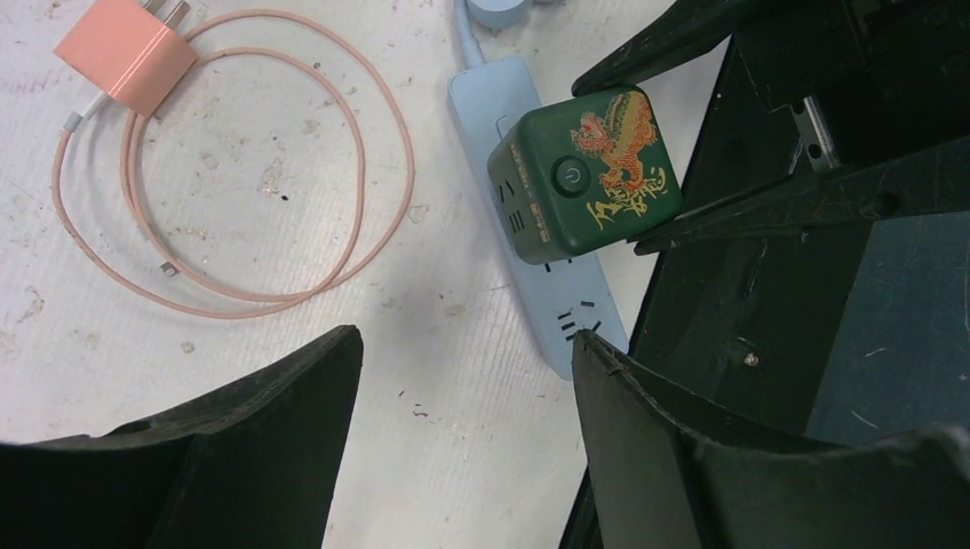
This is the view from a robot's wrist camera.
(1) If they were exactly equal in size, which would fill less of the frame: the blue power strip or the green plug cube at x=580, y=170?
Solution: the blue power strip
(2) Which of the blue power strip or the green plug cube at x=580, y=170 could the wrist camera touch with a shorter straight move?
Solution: the green plug cube
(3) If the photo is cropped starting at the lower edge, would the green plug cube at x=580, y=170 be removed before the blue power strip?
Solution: no
